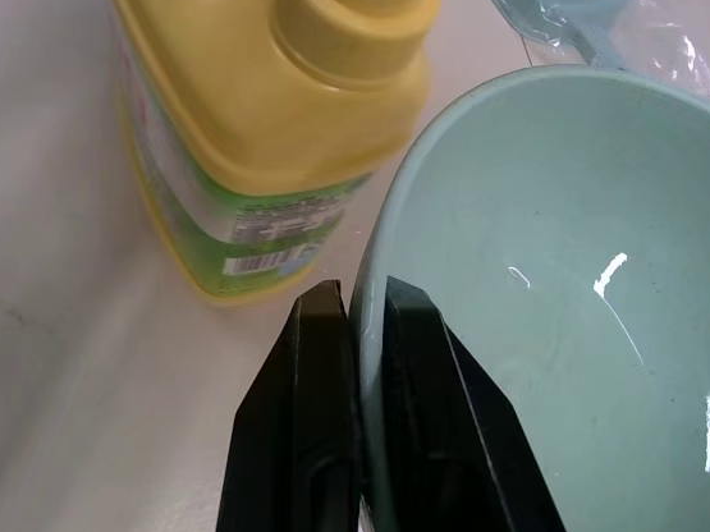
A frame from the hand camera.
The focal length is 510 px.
### What's the depth of the point at column 541, row 197 in this frame in centimeters? No need to be exact. Use a full sentence.
The camera sees the point at column 541, row 197 at a depth of 13 centimeters.

### Find the round mint-green plastic bowl. Give the pixel, then the depth in centimeters.
column 569, row 329, 14 centimeters

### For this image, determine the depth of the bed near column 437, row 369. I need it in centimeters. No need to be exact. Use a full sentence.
I don't see a bed.

### depth from camera for the point at column 104, row 450
I need it in centimeters. No need to be exact. Use a full sentence.
The point at column 104, row 450 sits 19 centimeters from the camera.

